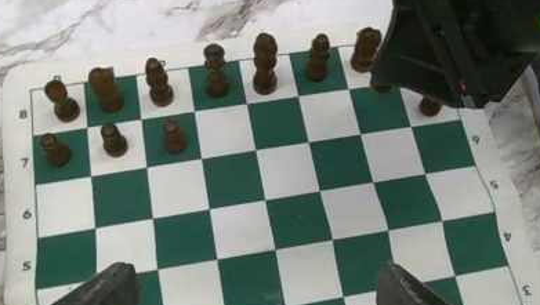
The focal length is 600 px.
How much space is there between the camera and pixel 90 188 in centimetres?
39.7

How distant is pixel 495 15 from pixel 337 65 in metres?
0.181

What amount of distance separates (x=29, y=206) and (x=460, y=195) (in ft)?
0.935

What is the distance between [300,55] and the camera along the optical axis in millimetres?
447

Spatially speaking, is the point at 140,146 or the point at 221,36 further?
the point at 221,36

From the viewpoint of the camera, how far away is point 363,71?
44.1cm

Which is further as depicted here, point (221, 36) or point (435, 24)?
point (221, 36)

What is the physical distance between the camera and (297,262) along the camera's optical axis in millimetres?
377

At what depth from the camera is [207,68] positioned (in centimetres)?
40.4

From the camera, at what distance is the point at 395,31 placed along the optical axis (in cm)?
33.2

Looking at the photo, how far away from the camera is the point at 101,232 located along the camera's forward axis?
1.256 feet

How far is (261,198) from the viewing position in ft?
1.301

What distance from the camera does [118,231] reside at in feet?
1.259

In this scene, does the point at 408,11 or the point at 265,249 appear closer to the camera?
the point at 408,11

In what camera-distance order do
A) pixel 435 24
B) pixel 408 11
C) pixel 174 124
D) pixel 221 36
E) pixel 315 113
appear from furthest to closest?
pixel 221 36
pixel 315 113
pixel 174 124
pixel 408 11
pixel 435 24

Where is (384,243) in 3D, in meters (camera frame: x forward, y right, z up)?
(0.384, 0.075, -0.059)

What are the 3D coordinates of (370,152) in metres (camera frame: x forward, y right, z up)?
(0.414, 0.070, 0.000)

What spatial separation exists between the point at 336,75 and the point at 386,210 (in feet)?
0.358

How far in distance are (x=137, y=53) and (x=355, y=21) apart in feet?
0.542

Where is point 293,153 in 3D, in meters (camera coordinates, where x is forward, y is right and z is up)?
(0.411, 0.016, -0.001)

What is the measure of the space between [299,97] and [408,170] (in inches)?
3.66

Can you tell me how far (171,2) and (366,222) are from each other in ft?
0.738

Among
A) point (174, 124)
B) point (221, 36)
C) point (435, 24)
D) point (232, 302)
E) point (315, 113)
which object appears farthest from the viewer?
point (221, 36)
